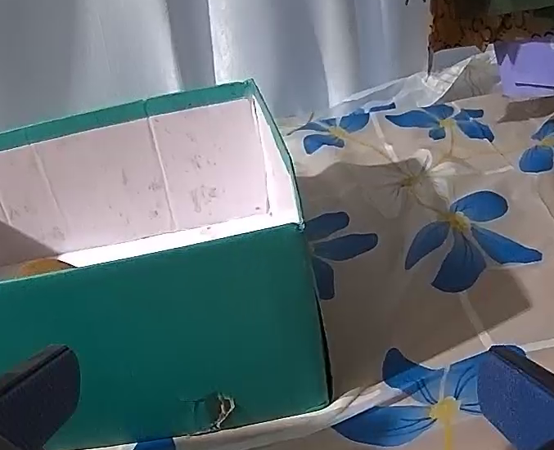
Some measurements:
Comparing how far the spot at pixel [423, 282] and the spot at pixel [397, 108] are from the camera, the nearer is the spot at pixel [423, 282].
Relative to the camera, the spot at pixel [192, 333] sits at a depth of 25.6 cm.
In this image, the depth of the spot at pixel [71, 29] is roughly 53.3 cm.
